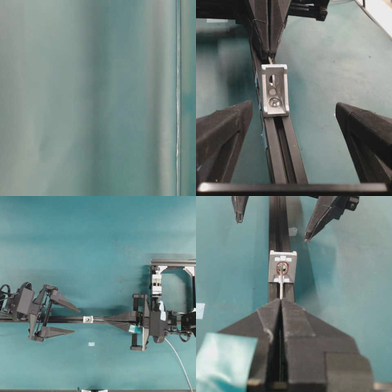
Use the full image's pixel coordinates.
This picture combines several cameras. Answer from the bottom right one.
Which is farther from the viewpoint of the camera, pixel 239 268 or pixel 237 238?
pixel 237 238

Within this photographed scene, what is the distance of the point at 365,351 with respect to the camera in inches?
8.28

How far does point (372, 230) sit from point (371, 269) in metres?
0.081

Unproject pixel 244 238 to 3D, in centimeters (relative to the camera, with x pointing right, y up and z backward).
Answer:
(-5.7, 6.3, -30.1)

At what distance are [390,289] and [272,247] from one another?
0.123 m

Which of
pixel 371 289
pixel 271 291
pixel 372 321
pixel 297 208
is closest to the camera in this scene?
pixel 271 291

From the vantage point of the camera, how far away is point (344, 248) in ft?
1.013

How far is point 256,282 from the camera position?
25.2 cm

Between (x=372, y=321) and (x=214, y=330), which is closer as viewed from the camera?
(x=214, y=330)

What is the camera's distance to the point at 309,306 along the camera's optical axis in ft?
0.782

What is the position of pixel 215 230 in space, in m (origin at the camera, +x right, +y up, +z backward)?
(-0.092, 0.074, -0.307)

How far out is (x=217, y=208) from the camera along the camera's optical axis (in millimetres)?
343

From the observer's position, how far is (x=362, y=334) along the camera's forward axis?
222 mm

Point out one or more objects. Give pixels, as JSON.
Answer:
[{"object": "wire", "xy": [281, 286]}]

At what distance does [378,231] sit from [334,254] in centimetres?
8.3

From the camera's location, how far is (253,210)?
0.348 meters

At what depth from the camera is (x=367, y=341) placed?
0.218 metres
